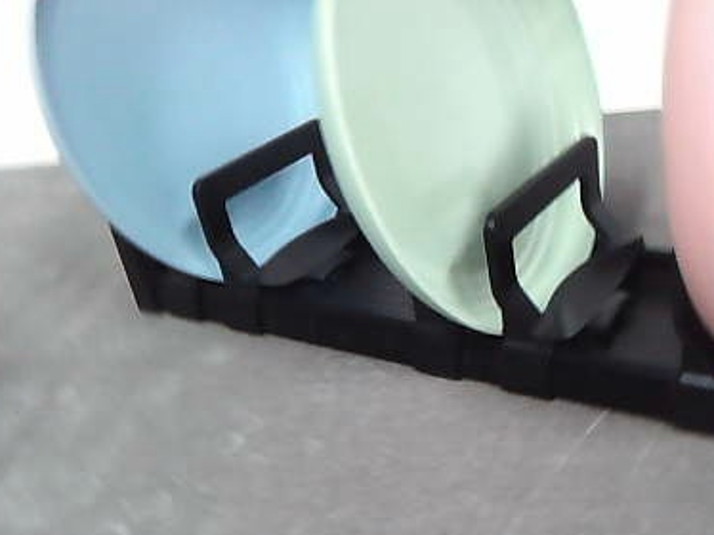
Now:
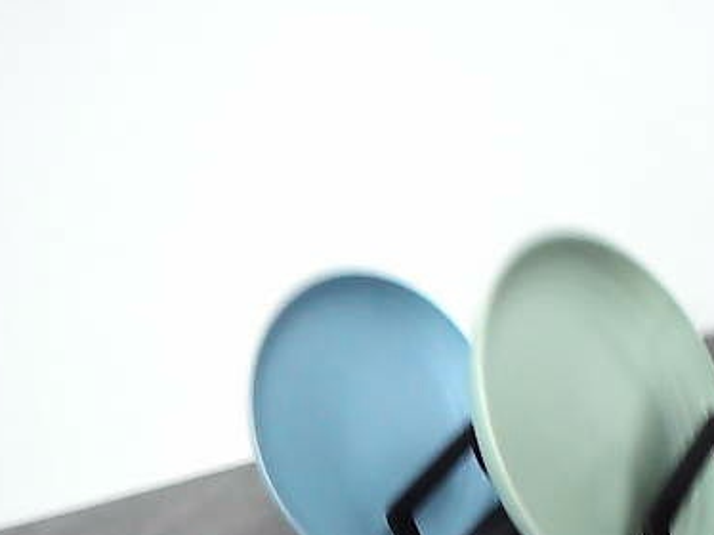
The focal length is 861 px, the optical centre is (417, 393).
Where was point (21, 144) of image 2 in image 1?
out of view
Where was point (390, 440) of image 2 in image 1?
[214, 117]
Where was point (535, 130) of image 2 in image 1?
out of view
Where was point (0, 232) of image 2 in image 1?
out of view
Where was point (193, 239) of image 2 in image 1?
out of view
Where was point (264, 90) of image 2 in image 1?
out of view
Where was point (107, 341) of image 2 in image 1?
out of view
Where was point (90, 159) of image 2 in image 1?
out of view
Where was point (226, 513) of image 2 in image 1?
[14, 205]
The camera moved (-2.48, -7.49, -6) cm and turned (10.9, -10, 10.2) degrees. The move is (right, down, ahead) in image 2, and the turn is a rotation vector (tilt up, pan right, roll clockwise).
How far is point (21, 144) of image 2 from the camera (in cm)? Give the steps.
In image 1: out of view, so can't triangulate
Depth by eye ≈ 80.2 cm
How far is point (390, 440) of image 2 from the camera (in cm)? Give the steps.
In image 1: (214, 117)
Lens distortion: small
Corrected for the turn = (214, 117) rotated by (-10.9, 10, -10.2) degrees = (344, 318)
Parallax in y = 318 - 440 = -122 px
Pixels from centre = 318 - 393 = -75 px
Depth = (focal length × move down - pixels from centre × move ahead) / parallax = (861 × (-7.49) - (-75) × (-6)) / (-122) = (-6448.89 - 450) / (-122) = -6898.89 / (-122) = 56.5 cm
